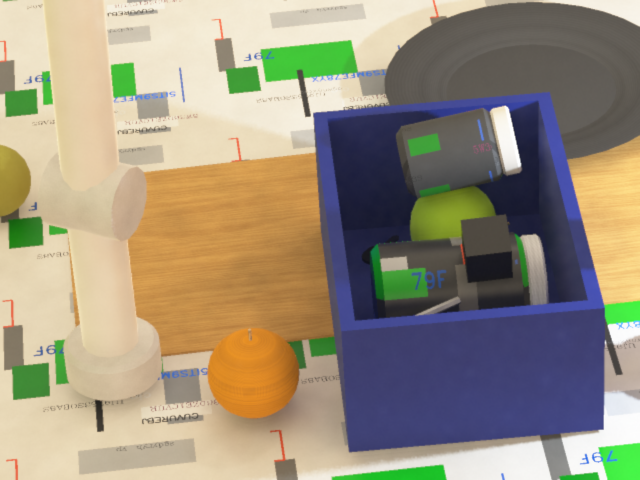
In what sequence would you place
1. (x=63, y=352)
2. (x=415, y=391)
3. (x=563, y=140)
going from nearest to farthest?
(x=415, y=391)
(x=63, y=352)
(x=563, y=140)

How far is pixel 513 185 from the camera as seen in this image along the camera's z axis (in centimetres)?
239.2

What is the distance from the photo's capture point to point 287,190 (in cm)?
246.5

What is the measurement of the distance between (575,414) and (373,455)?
160 mm

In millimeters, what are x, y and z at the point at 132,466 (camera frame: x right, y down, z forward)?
(-146, 177, 2179)

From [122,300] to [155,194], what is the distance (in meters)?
0.280

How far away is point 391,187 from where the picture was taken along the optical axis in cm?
238.4

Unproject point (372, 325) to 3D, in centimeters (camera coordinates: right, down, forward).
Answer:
(4.0, 6.4, 210.8)

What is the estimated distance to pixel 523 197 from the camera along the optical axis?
240.0cm

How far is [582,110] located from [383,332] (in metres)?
0.503

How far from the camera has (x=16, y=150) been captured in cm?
254.4

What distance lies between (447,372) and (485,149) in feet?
0.731

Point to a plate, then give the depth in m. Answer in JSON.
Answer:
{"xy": [531, 61], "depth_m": 2.605}

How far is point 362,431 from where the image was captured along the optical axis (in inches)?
85.18

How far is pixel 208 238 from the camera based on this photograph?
241.4 centimetres

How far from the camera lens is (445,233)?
2297mm

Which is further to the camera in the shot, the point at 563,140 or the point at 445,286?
the point at 563,140

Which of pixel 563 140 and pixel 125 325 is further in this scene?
pixel 563 140
